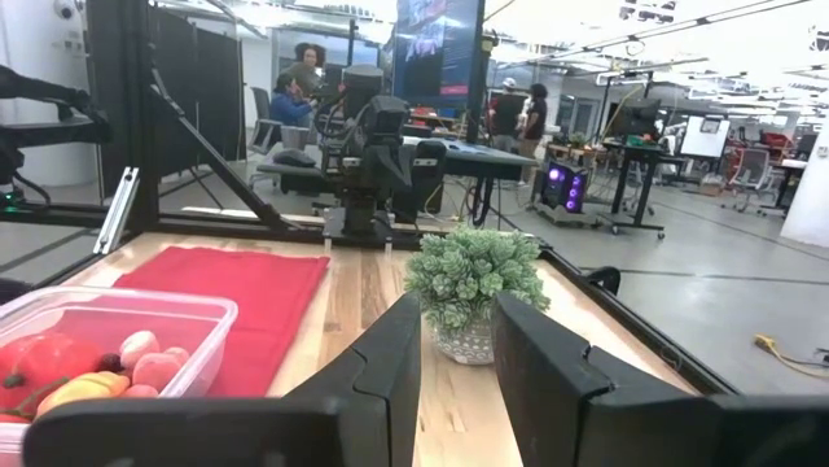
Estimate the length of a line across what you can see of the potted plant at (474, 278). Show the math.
Physical span ≈ 13.8 cm
Edge pixels: (464, 229), (491, 362)
Apparent span = √((491 − 464)² + (362 − 229)²) = 136 px
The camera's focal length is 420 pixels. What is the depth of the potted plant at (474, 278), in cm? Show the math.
Depth = focal length × physical span ÷ apparent span = 420 × 13.8 ÷ 136 = 42.6 cm
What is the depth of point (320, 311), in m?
0.514
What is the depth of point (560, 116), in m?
5.173
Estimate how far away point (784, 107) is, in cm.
504.9
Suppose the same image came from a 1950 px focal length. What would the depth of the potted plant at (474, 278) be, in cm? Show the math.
Depth = focal length × physical span ÷ apparent span = 1950 × 13.8 ÷ 136 = 197.9 cm
